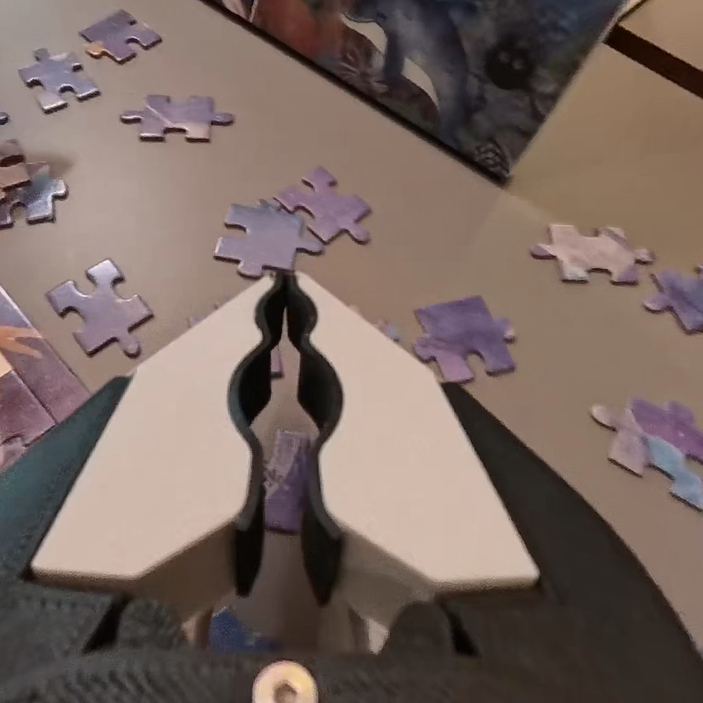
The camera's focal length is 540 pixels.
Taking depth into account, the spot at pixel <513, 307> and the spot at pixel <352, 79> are 0.131 m apart.
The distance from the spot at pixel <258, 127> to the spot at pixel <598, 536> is 0.219 m.
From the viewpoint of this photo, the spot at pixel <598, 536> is 0.075 m away.
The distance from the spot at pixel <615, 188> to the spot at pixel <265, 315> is 0.199 m.
